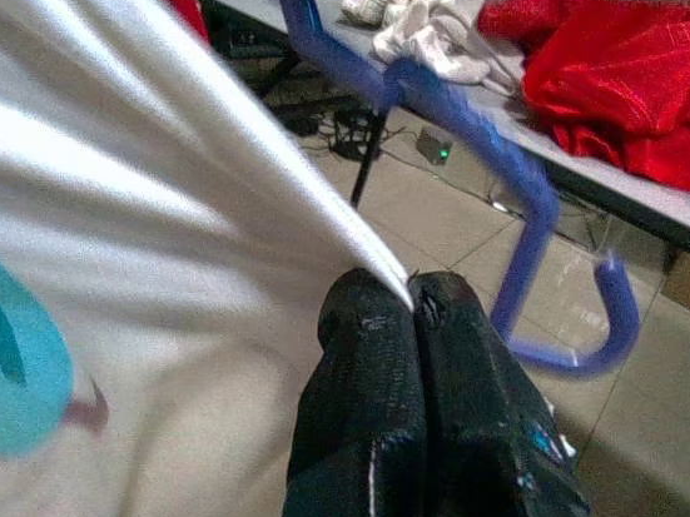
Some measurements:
Range to point (73, 0)?
Answer: 7.3 centimetres
If you measured from the camera, would point (153, 223) or point (190, 354) be closer?
Answer: point (153, 223)
Point (242, 250) or point (209, 346): which one is nearer the camera?
Answer: point (242, 250)
Say the depth of point (90, 147).
Answer: 8.9 centimetres
How far away does point (248, 264) sit from the point where this was shot?
Answer: 10.2 centimetres
distance point (242, 250) and point (248, 264)
Answer: 0.4 centimetres
